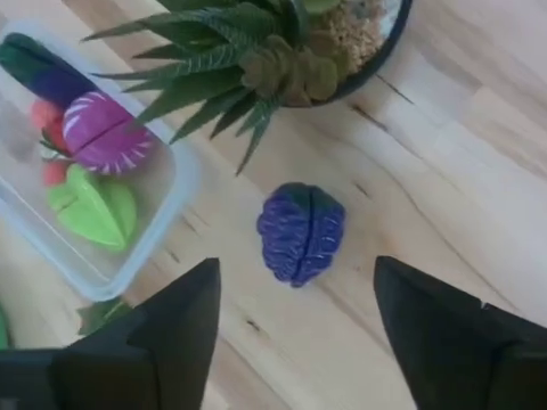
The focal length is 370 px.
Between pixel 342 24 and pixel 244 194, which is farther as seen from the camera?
pixel 244 194

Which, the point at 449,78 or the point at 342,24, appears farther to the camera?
the point at 449,78

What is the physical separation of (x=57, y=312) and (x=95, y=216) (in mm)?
135

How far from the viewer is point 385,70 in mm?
220

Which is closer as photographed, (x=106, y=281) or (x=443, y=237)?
(x=443, y=237)

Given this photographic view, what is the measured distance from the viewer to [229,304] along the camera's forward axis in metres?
0.260

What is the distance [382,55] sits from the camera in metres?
0.170

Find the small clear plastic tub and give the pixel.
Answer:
[25, 196]

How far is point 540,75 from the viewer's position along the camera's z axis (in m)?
0.198

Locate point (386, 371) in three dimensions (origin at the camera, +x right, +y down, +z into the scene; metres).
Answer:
(0.070, 0.104, 0.231)

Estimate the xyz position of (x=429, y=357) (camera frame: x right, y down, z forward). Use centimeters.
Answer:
(3.3, 3.2, 7.8)

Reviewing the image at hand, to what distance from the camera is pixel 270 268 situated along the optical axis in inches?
8.75

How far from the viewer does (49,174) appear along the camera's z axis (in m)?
0.271

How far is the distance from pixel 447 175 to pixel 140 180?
0.208 m

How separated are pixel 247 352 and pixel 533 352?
226 mm

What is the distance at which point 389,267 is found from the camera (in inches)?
3.84

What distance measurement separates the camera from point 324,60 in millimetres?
153

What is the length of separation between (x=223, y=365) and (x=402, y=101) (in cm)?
21.3
